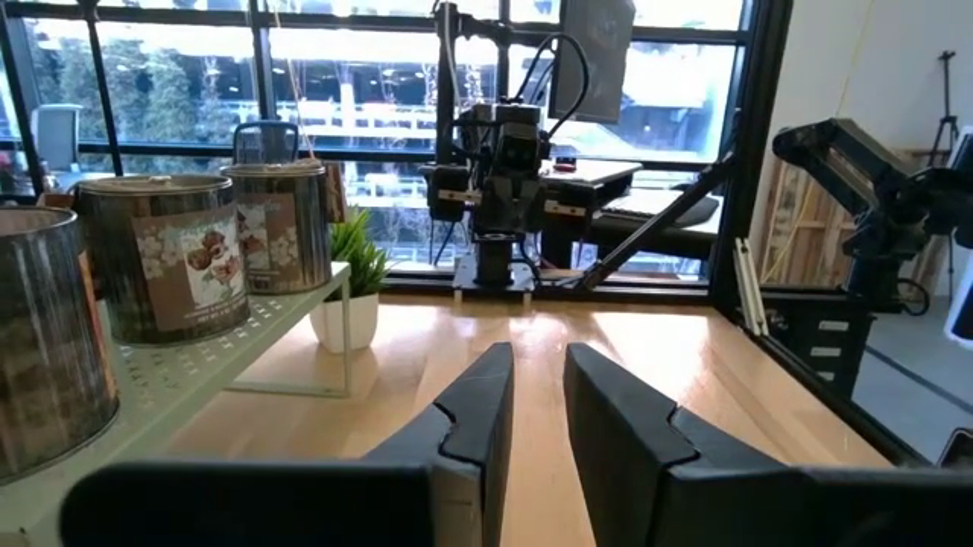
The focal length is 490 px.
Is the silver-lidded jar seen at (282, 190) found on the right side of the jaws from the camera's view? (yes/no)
No

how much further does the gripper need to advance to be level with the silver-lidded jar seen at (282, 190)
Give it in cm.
25.7 centimeters

